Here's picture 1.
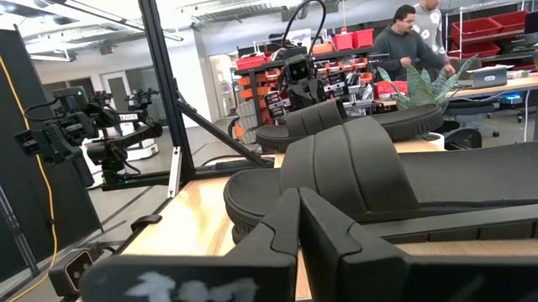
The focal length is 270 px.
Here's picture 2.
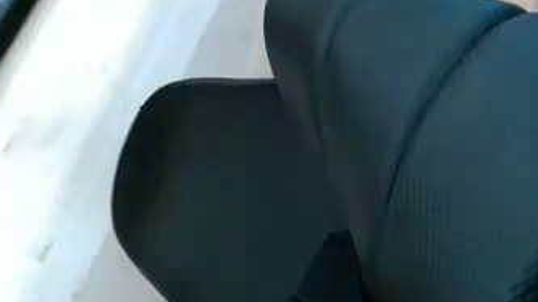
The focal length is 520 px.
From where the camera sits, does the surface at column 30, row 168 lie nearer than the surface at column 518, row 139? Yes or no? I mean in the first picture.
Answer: yes
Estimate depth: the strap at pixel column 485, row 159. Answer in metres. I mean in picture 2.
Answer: Maybe 0.07m.
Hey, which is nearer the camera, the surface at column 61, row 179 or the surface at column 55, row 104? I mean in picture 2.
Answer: It's the surface at column 61, row 179.
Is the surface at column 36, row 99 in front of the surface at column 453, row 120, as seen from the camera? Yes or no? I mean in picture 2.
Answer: no
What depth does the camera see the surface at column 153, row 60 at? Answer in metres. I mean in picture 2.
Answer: The depth is 0.34m.
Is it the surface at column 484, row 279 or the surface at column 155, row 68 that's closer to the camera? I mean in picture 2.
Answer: Should be the surface at column 484, row 279.
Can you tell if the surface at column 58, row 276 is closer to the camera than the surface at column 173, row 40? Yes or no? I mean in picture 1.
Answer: yes
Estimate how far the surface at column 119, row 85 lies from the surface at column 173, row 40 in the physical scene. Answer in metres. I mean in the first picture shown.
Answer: Straight line: 1.15m.
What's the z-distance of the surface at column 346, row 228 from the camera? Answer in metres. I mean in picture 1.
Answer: Depth: 0.07m.
